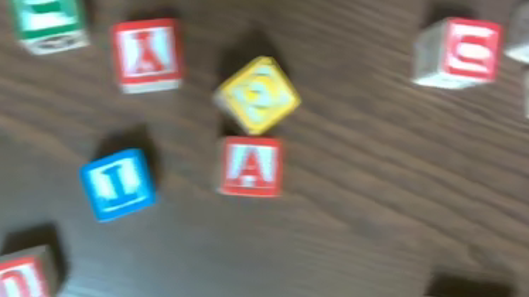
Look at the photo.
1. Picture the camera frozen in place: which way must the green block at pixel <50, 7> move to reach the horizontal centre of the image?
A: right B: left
A
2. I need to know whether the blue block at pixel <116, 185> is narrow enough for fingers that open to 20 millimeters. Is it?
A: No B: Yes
A
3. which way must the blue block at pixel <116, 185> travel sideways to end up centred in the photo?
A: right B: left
A
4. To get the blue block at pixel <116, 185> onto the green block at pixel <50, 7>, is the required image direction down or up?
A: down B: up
B
